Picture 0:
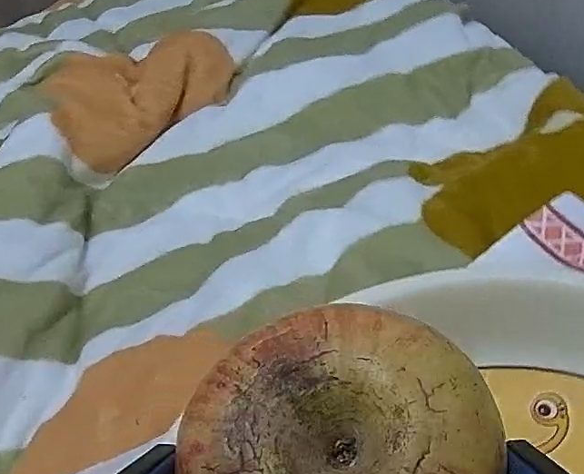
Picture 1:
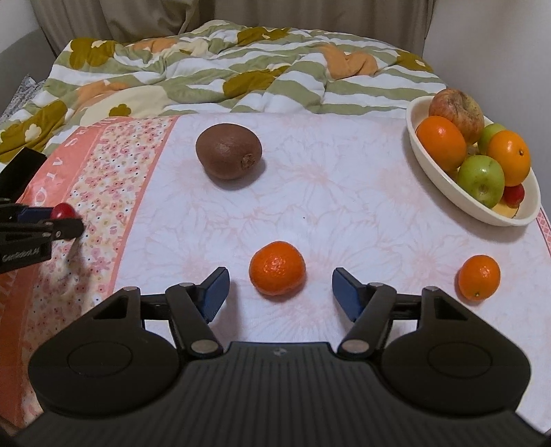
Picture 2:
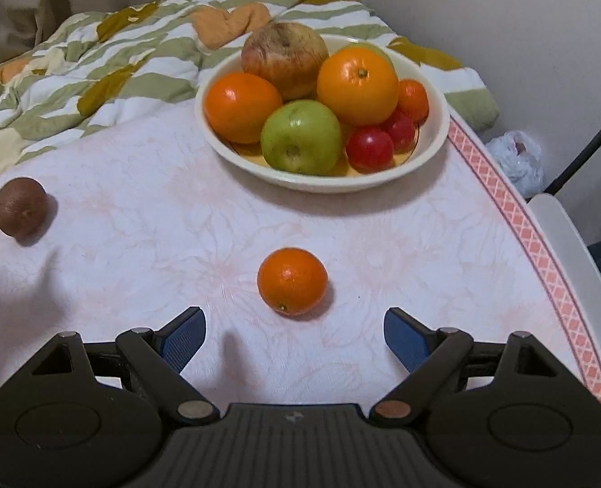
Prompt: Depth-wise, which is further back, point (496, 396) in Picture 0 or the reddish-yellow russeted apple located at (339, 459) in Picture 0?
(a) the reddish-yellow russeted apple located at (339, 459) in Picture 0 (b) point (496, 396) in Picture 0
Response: b

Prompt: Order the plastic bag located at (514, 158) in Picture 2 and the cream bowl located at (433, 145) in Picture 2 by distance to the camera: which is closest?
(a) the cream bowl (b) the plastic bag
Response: a

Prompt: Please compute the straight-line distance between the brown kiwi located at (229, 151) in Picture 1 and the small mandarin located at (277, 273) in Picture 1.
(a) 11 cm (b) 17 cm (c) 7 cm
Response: a

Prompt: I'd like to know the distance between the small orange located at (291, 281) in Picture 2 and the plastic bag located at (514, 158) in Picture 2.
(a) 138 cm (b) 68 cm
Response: b

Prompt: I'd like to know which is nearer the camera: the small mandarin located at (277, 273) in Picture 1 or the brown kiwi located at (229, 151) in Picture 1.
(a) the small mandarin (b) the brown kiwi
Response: a

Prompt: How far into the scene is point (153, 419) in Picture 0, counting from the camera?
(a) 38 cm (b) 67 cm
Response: a

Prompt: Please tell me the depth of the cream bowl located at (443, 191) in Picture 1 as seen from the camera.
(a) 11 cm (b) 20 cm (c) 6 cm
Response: b

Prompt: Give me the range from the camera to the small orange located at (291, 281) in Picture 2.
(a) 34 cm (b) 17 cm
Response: b

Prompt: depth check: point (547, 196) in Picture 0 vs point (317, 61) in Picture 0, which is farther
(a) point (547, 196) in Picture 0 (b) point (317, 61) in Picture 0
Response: b

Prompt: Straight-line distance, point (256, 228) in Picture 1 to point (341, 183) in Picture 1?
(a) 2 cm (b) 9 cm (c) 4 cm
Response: b

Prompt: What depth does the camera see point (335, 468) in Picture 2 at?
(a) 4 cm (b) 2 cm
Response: a

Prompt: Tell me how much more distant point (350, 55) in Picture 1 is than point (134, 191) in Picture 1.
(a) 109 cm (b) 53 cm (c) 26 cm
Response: b

